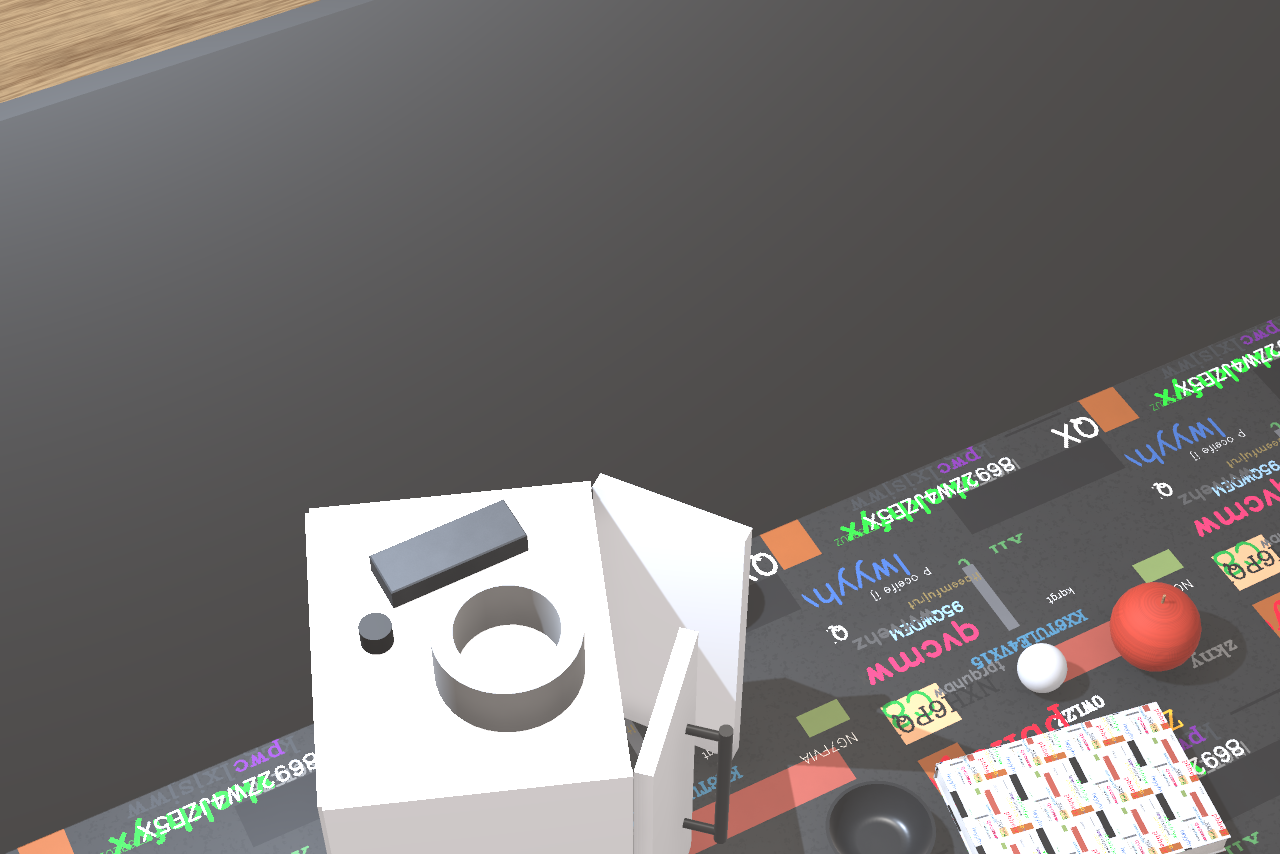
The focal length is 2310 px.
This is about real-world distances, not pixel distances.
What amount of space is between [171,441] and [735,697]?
2.004ft

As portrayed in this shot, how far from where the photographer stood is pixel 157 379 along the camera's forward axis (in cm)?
207.5

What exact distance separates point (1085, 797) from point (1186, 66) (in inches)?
36.85

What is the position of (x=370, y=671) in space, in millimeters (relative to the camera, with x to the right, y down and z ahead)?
(-192, 174, 1644)

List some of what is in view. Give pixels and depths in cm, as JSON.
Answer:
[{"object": "cap", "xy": [376, 633], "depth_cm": 164.3}]

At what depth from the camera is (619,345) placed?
2361 mm

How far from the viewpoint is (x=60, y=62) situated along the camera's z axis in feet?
12.257

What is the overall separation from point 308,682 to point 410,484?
29.9 centimetres

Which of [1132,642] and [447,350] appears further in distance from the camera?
[447,350]

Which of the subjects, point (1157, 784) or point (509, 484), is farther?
point (509, 484)

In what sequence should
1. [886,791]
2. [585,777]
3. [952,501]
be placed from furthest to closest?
[952,501] → [886,791] → [585,777]

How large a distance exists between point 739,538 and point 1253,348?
0.770m

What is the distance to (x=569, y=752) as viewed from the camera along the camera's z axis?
160.1 cm

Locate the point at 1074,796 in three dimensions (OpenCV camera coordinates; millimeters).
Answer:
(359, 306, 1908)

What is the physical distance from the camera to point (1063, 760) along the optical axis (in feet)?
6.335

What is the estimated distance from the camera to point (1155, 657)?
1972 mm

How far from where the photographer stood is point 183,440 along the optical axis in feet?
7.048

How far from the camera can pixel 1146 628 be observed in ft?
6.455
